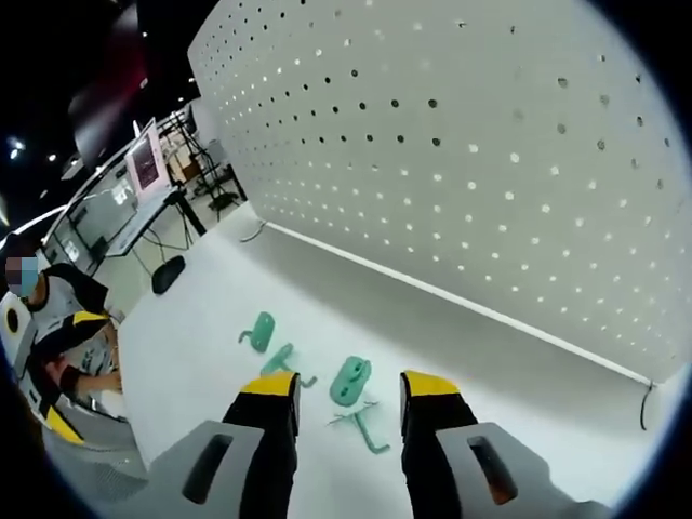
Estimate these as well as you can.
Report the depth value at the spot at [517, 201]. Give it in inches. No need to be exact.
4 in.

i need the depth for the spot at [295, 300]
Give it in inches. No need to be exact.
10 in.

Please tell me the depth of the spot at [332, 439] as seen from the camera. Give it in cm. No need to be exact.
15 cm.

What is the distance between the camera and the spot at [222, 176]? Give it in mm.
3608 mm.

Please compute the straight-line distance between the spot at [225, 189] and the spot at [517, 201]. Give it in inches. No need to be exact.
155 in.

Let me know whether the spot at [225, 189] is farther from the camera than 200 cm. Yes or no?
Yes.

